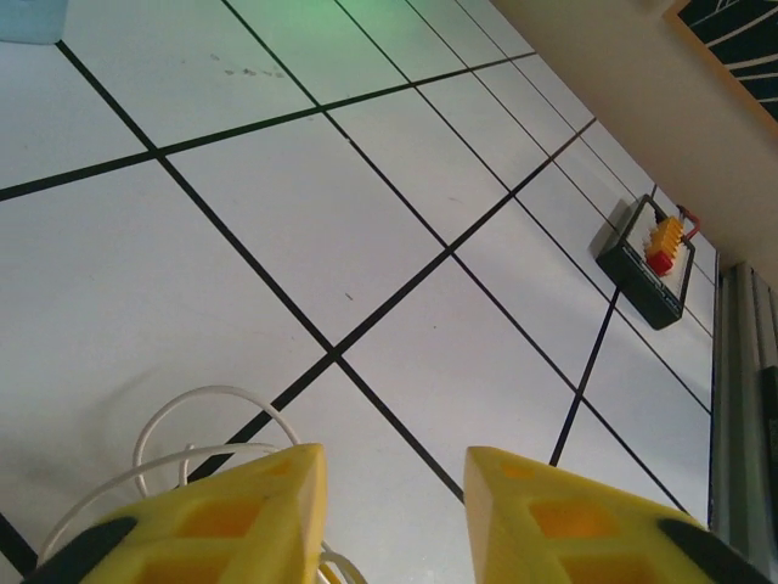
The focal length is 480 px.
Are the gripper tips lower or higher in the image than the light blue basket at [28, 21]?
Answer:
In the image, the gripper tips appear lower than the light blue basket at [28, 21].
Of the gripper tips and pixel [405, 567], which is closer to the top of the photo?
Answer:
The gripper tips are closer to the top edge than pixel [405, 567].
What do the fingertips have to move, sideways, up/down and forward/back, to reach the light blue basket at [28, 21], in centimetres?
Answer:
Travel 12.4 cm left, 8.3 cm up and 11.7 cm forward.
